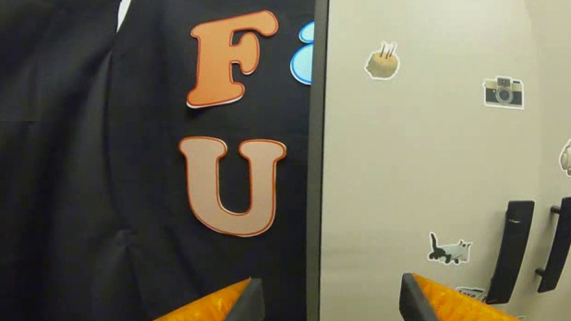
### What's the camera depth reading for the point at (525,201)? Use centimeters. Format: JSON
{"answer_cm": 28.4}

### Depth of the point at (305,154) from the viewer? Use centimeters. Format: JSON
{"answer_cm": 74.8}

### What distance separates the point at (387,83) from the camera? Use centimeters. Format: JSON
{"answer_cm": 33.6}

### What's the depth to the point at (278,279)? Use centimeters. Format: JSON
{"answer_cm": 83.2}

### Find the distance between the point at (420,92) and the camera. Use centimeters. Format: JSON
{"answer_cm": 32.7}

